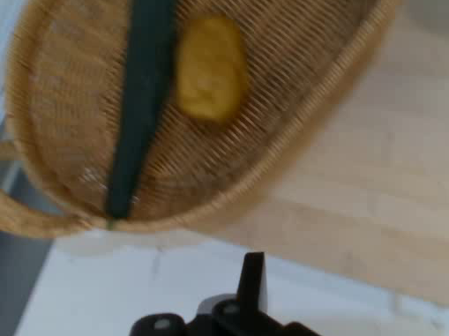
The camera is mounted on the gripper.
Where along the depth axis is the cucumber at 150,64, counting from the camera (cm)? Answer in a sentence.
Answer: From the viewpoint of this photo, the cucumber at 150,64 is 38.8 centimetres away.
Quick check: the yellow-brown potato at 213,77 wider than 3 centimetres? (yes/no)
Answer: Yes.
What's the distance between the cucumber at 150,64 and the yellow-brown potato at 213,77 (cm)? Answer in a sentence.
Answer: Measured in 3D, the distance from the cucumber at 150,64 to the yellow-brown potato at 213,77 is 4.5 centimetres.
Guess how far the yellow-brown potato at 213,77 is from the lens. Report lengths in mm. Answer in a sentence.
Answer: The yellow-brown potato at 213,77 lies at roughly 398 millimetres from the camera.
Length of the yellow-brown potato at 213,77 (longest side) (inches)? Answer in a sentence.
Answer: Judging from the image, the yellow-brown potato at 213,77 is about 3.3 inches long.
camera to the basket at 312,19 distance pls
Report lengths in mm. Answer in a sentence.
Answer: Relative to the camera, the basket at 312,19 sits at a depth of 451 millimetres.
